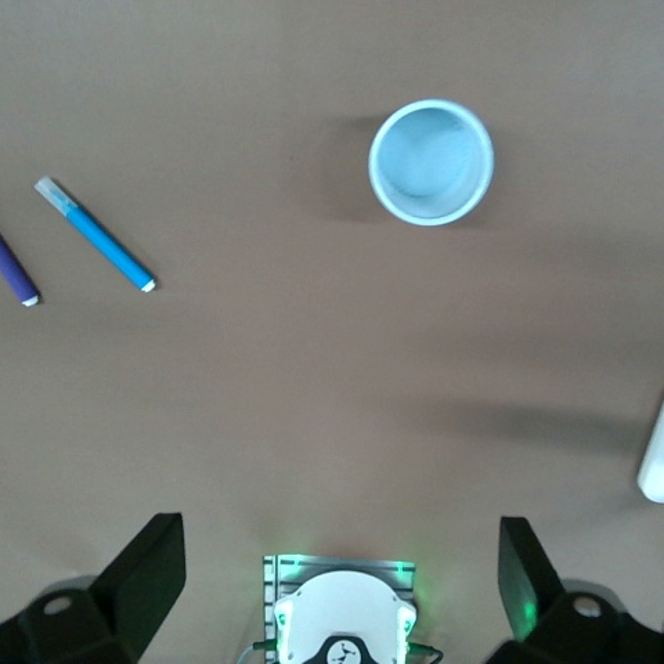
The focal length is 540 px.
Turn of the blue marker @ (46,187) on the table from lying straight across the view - 48 deg
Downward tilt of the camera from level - 66 deg
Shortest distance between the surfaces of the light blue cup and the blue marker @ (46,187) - 9.6in
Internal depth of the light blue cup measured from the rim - 3.5in
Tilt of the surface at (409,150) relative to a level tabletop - 0 deg
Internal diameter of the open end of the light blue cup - 3.3in
